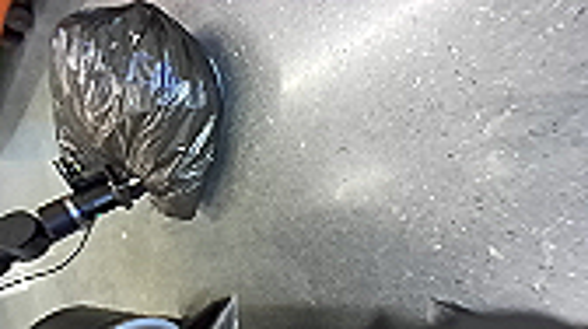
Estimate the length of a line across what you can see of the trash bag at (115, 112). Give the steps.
True size ≈ 25.5 cm
Edge pixels: (54, 112), (218, 112)
Size in the image = 218 − 54 = 164 px
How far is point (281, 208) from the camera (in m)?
0.497
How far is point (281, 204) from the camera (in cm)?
49.6
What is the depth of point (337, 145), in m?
0.427
